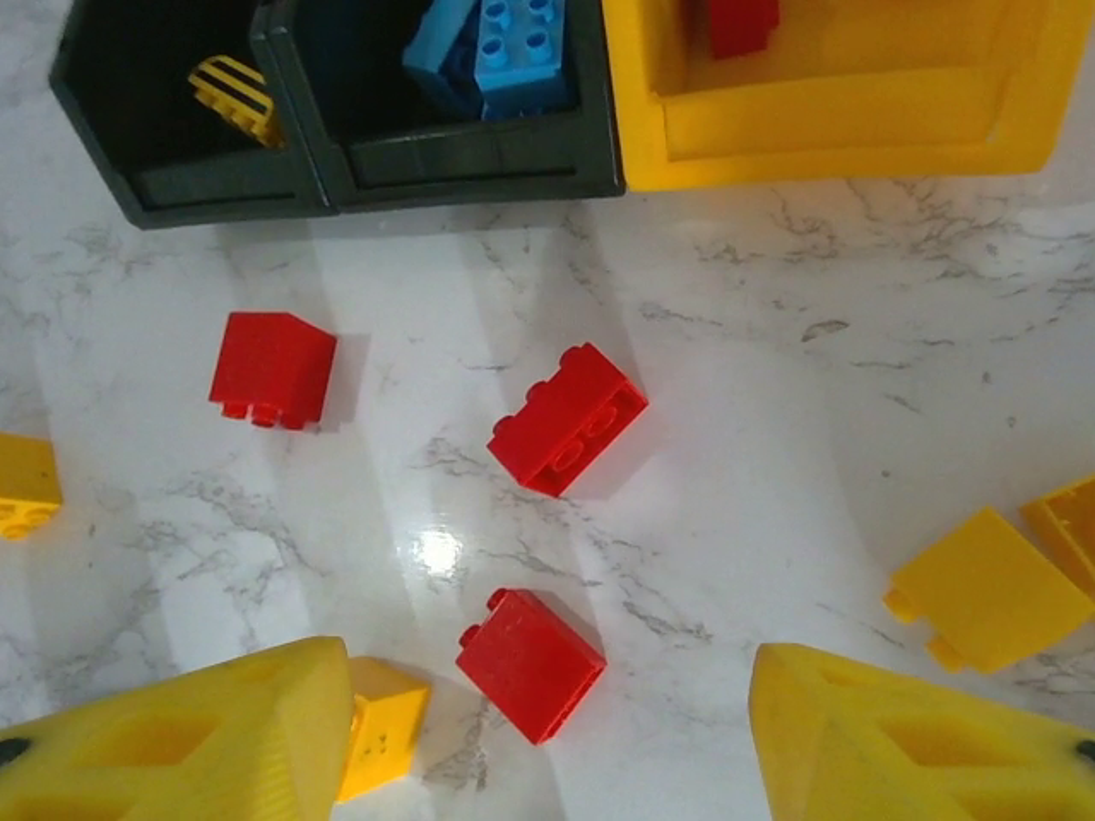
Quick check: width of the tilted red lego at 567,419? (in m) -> 0.047 m
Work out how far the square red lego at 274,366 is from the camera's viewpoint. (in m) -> 0.261 m
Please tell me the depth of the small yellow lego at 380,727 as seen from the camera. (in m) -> 0.214 m
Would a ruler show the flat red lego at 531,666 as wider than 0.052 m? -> no
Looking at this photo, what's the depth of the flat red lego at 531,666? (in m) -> 0.213 m
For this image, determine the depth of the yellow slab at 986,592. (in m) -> 0.166 m
